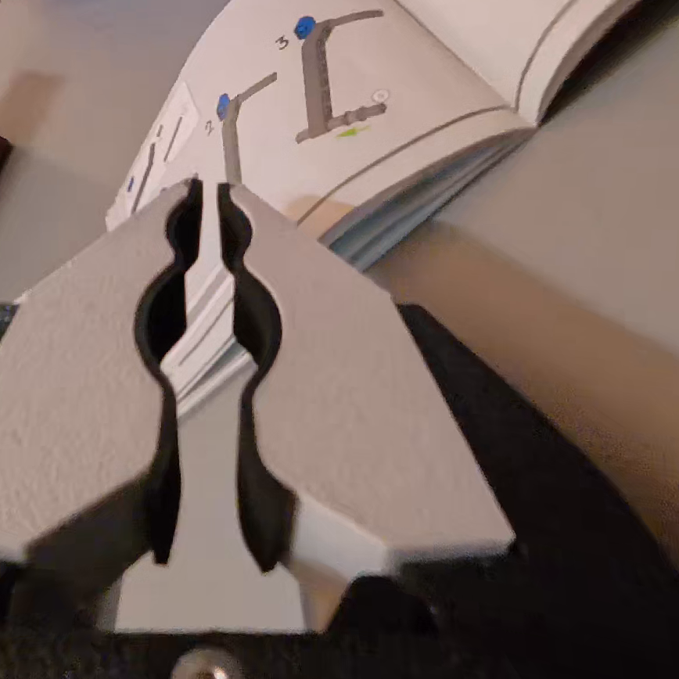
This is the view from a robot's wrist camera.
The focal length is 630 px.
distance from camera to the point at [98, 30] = 300 mm
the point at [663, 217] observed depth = 133 mm
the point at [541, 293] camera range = 142 mm
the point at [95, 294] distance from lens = 93 mm
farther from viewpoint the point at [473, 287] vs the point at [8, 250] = the point at [8, 250]
